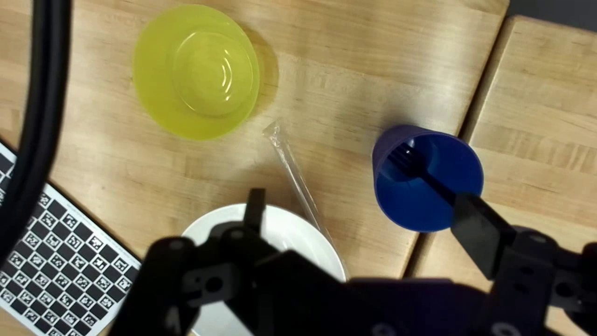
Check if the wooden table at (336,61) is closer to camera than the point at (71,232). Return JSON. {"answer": true}
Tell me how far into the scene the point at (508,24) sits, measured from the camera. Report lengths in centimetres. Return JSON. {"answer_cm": 31.6}
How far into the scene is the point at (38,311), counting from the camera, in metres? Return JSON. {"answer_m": 0.455}
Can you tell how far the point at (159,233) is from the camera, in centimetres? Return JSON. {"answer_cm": 41.1}
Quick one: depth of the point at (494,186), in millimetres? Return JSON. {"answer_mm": 357}
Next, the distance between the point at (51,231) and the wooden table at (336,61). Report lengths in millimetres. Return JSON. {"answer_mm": 393}
